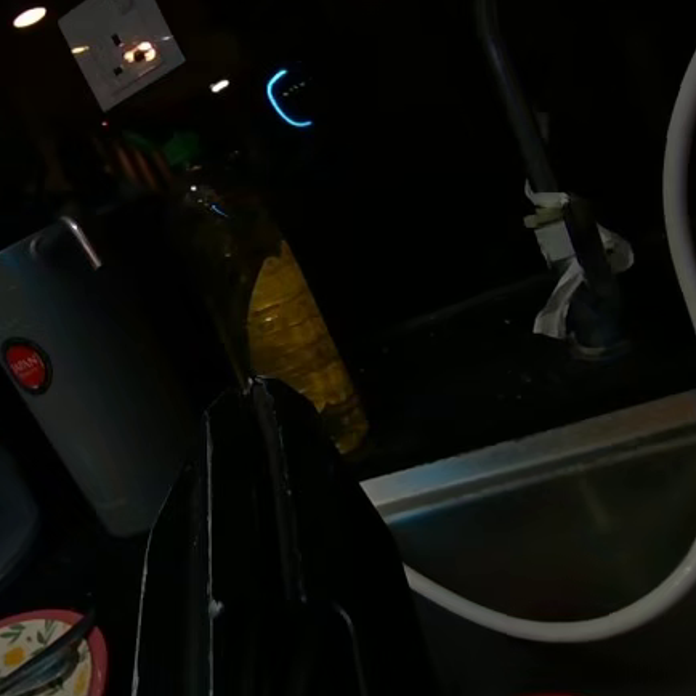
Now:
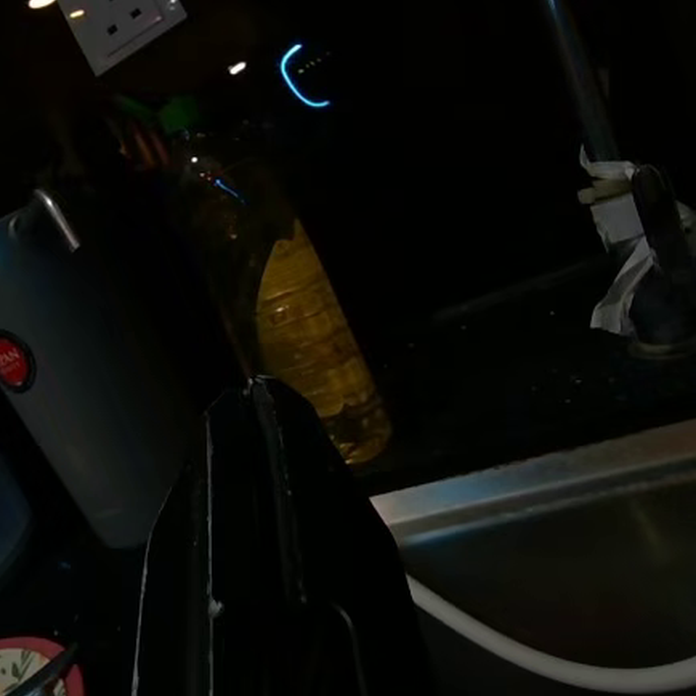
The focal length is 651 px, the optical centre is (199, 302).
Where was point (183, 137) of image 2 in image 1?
[183, 168]
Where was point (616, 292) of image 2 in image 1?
[554, 303]
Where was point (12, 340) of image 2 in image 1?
[30, 348]
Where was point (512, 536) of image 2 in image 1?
[471, 513]
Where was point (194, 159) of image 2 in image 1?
[193, 188]
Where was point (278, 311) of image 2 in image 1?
[267, 321]
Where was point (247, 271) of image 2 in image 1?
[240, 286]
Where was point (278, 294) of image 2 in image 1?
[267, 305]
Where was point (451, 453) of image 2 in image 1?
[420, 444]
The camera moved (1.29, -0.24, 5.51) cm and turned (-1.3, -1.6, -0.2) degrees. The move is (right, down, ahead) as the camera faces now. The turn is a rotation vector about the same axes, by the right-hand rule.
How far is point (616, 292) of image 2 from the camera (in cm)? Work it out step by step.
Match in image 1: (554, 303)
Lens distortion: small
With the camera's turn undone = (554, 303) rotated by (1.3, 1.6, 0.2) degrees = (578, 289)
Disparity in x = 578 - 616 = -38 px
Pixels from centre = 578 - 199 = 379 px
Depth = (focal length · move right - pixels from centre · move ahead) / disparity = (651 · 1.29 - 379 · 5.51) / (-38) = (839.79 - 2088.29) / (-38) = -1248.5 / (-38) = 32.9 cm
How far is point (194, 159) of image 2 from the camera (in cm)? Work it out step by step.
Match in image 1: (193, 188)
Lens distortion: small
With the camera's turn undone = (193, 188) rotated by (1.3, 1.6, 0.2) degrees = (212, 173)
Disparity in x = 212 - 194 = 18 px
Pixels from centre = 212 - 199 = 13 px
Depth = (focal length · move right - pixels from centre · move ahead) / disparity = (651 · 1.29 - 13 · 5.51) / 18 = (839.79 - 71.63) / 18 = 768.16 / 18 = 42.7 cm
